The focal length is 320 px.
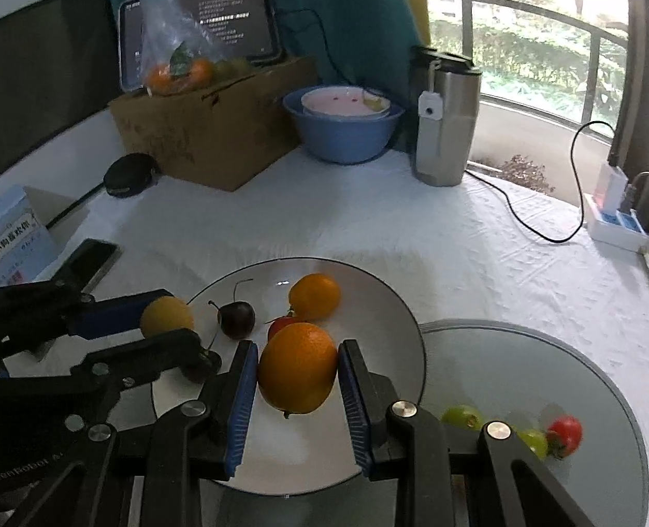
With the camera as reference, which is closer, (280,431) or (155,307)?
(155,307)

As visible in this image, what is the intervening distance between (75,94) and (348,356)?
1.815ft

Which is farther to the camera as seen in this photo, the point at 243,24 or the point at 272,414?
the point at 243,24

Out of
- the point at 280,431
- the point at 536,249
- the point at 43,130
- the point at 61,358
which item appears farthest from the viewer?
the point at 43,130

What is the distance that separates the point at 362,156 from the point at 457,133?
132 mm

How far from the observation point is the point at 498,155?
153.0 cm

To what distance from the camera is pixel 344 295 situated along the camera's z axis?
23.7 centimetres

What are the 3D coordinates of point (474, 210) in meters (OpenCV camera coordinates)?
(0.175, -0.061, 0.340)

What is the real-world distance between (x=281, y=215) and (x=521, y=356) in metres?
0.273

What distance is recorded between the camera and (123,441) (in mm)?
61

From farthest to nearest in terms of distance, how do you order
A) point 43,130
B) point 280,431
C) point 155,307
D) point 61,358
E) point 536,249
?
point 43,130 > point 536,249 > point 61,358 > point 280,431 > point 155,307

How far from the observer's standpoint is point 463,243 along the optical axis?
300mm

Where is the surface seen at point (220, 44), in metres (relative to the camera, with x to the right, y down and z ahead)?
(-0.127, -0.284, 0.325)

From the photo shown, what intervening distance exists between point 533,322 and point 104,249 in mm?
442

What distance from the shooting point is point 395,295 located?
0.214 m

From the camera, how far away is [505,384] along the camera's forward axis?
0.189 meters

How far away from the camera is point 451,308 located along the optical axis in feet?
0.800

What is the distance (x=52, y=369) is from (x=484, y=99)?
2.018 meters

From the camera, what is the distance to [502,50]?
1.261 meters

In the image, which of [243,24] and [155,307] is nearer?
[155,307]

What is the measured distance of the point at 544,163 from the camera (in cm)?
136.4

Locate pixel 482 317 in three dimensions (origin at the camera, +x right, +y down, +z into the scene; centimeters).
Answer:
(12.9, 4.3, 23.4)

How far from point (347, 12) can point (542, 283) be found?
424mm
